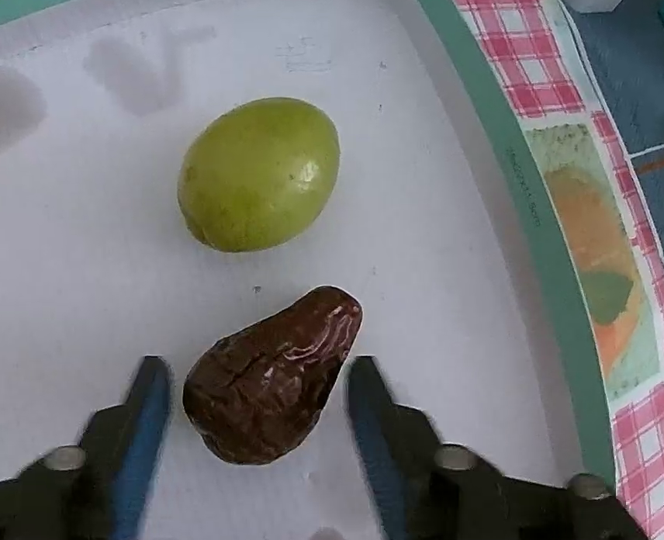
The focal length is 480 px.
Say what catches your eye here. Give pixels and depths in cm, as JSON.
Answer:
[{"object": "wrinkled brown fruit", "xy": [273, 382], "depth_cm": 11.0}]

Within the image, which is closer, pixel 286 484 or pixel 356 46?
pixel 286 484

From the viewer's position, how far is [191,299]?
13.9cm

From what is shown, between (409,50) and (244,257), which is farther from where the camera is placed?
(409,50)

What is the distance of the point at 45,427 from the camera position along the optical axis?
12.2cm

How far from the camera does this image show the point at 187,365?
0.442 ft

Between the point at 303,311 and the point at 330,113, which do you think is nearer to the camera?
the point at 303,311

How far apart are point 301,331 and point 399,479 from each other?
0.167 ft

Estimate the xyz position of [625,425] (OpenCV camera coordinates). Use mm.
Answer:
(124, 64, 163)

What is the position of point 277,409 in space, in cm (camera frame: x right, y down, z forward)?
(-1.2, 3.3, 10.9)

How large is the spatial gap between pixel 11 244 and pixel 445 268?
0.145 meters

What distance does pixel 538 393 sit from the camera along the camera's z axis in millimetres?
154

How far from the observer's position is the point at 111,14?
0.149 meters

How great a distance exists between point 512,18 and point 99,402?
22.9cm

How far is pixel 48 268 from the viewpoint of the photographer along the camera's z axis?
13.1 centimetres

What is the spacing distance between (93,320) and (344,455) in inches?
3.45

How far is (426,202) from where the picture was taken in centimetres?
15.9

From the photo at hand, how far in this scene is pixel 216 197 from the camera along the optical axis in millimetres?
115
